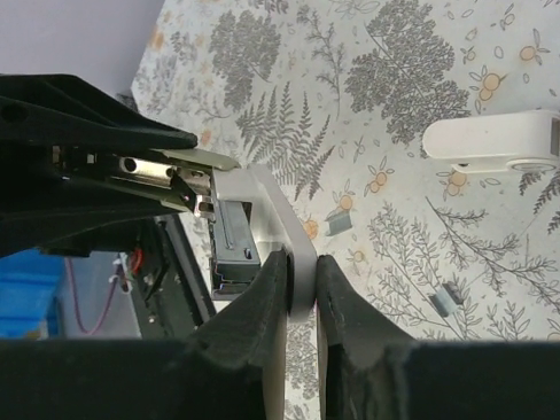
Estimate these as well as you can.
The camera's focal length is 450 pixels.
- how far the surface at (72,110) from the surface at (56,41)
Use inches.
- Approximately 23.7 inches.
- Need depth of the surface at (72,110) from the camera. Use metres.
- Approximately 0.223 metres.
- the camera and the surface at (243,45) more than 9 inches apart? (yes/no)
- Yes.
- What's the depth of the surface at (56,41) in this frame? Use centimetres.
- Approximately 72.5 centimetres.
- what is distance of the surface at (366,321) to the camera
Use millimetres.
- Approximately 87 millimetres.
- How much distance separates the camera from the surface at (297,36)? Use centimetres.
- Approximately 41.5 centimetres.
